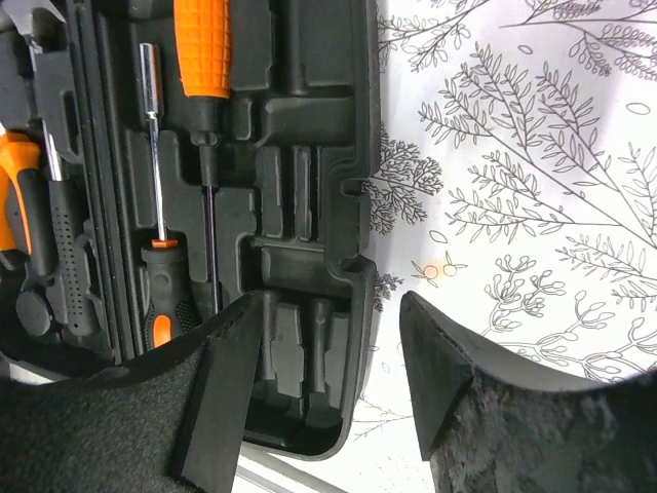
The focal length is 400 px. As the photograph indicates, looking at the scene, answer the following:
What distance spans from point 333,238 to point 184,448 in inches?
4.47

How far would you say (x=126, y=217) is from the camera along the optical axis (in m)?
0.222

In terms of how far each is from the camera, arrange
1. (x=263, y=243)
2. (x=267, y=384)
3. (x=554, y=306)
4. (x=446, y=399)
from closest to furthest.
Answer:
1. (x=446, y=399)
2. (x=554, y=306)
3. (x=263, y=243)
4. (x=267, y=384)

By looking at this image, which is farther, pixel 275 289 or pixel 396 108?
pixel 275 289

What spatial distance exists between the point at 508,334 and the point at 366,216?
0.087m

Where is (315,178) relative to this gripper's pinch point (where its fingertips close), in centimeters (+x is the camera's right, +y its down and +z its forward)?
(-0.7, -5.1, 3.2)

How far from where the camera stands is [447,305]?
0.639 ft

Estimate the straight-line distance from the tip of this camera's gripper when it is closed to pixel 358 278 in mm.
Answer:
29

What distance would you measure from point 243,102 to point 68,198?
141mm

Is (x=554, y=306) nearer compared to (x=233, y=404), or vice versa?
(x=233, y=404)

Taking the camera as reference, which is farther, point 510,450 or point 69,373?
point 69,373

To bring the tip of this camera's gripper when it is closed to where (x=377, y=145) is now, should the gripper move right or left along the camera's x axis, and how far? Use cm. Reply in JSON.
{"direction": "right", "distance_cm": 2.0}

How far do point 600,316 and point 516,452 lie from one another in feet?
0.467

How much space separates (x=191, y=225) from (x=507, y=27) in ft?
0.560

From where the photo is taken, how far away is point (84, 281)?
0.254m

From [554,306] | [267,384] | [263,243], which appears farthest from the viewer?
[267,384]

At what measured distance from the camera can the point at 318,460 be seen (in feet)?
0.675

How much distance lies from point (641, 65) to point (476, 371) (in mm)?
144

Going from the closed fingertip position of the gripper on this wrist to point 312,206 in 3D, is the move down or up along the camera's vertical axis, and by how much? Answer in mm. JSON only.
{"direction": "up", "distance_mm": 39}

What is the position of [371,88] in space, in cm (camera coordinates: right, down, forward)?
(1.5, -6.4, 15.7)

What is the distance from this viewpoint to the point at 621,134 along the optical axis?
0.503 feet

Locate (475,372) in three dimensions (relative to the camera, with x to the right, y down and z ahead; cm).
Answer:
(2.7, 2.3, 7.6)

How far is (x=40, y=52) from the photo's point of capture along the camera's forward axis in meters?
0.227

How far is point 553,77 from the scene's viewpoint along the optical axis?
157mm

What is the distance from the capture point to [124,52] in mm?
205

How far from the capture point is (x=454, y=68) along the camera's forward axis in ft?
0.557

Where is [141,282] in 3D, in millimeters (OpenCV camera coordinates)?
(-112, 19, 234)
